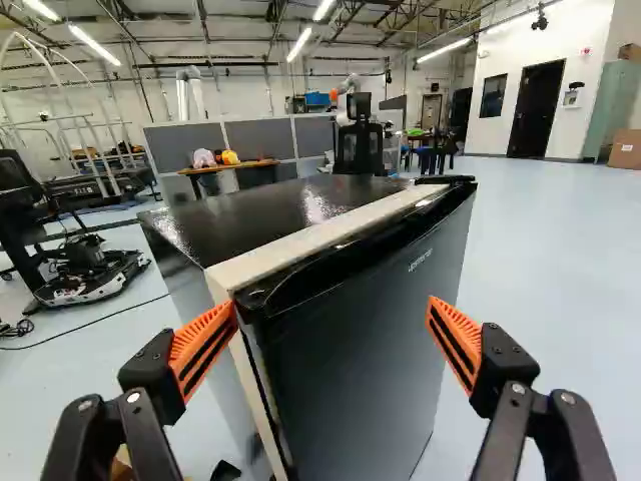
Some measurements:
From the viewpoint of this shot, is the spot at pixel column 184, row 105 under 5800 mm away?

Yep

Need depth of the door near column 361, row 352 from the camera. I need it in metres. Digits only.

0.253

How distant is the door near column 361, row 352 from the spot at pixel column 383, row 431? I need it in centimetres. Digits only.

22.0

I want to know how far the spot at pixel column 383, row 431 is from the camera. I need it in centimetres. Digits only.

37.3

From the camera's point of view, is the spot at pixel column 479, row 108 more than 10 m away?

Nope

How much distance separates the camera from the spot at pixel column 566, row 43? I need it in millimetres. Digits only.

4445

